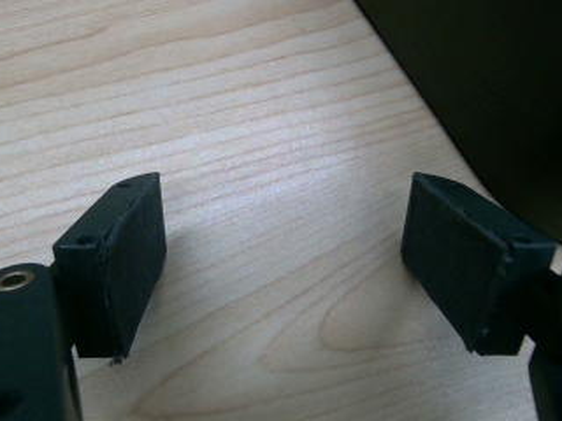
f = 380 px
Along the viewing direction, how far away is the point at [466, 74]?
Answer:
109 millimeters.
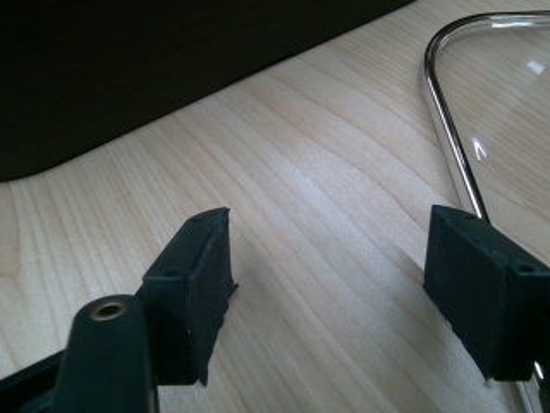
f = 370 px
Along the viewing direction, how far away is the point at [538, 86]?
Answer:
141 millimeters.
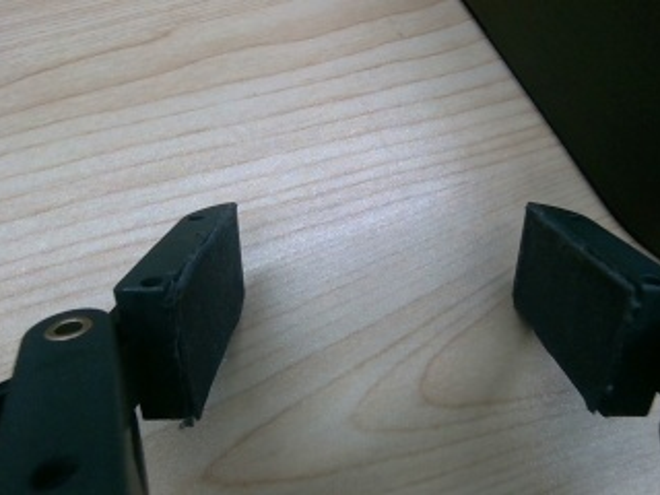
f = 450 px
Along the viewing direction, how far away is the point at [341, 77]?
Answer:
135 millimeters.
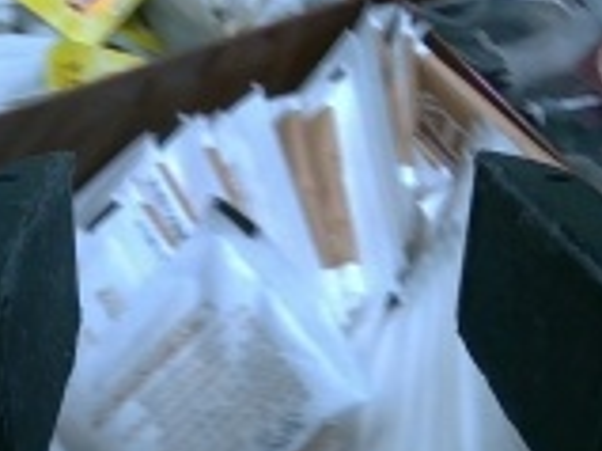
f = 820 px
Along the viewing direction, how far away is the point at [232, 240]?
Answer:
173 millimeters.
